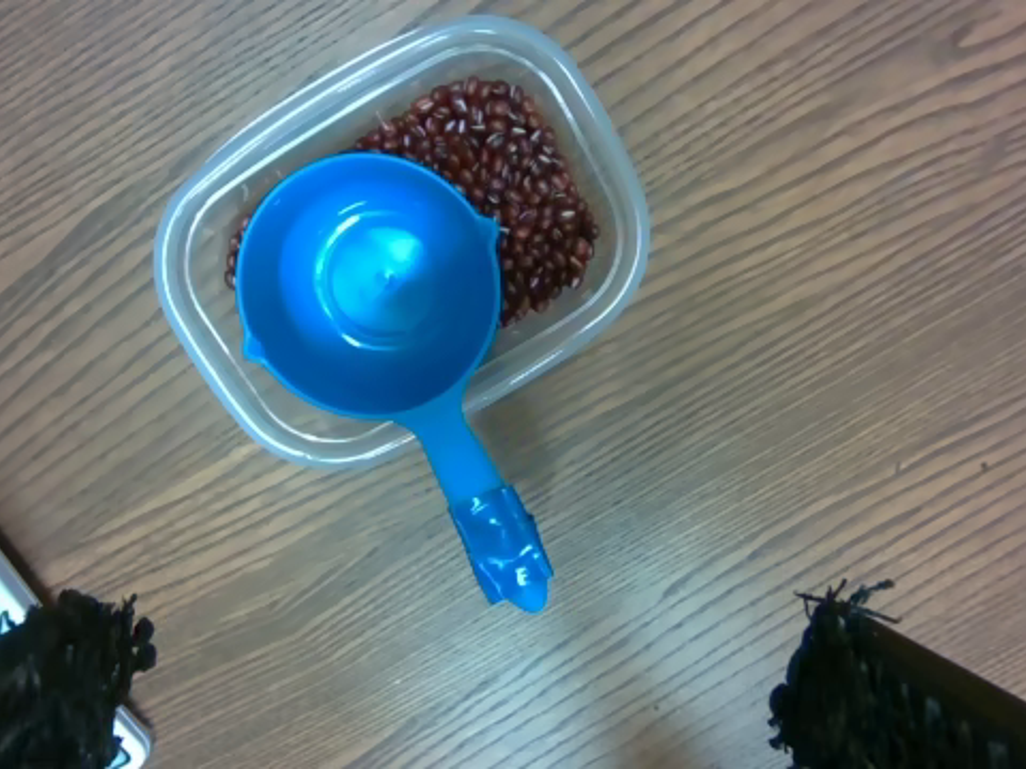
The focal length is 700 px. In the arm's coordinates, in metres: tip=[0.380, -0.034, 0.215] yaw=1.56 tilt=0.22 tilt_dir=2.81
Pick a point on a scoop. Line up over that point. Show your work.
Scoop: at (372, 289)
Where the gripper would land: (440, 393)
Offset right in the picture ~ -0.025 m
Offset up in the picture ~ 0.032 m
Picture right, in the arm's axes = (cos(yaw), sin(yaw)) = (cos(1.56), sin(1.56)) = (0.011, 1.000)
Picture up, in the arm's axes = (-sin(yaw), cos(yaw)) = (-1.000, 0.011)
Move = offset right * picture right + offset up * picture up = -0.025 * (0.011, 1.000) + 0.032 * (-1.000, 0.011) = (-0.032, -0.025) m
Goal = tip + move = (0.380, -0.034) + (-0.032, -0.025) = (0.348, -0.059) m
Length of the move = sqrt((-0.032)**2 + (-0.025)**2) = 0.041 m
Lined up before moving (within 0.02 m)? 0.041 >= 0.02, so no
